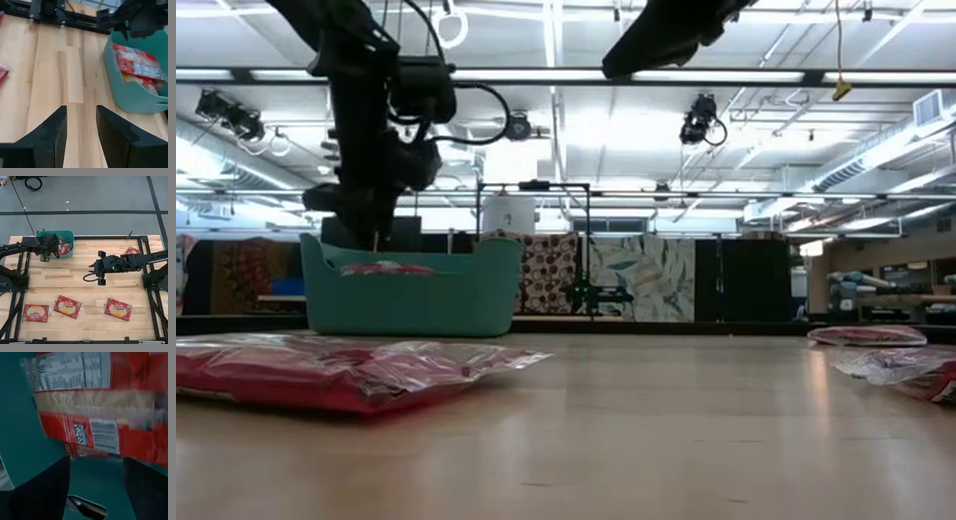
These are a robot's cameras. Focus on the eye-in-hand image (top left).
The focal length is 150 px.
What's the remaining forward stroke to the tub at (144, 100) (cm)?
about 20.5 cm
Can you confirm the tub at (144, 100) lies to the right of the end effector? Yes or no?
yes
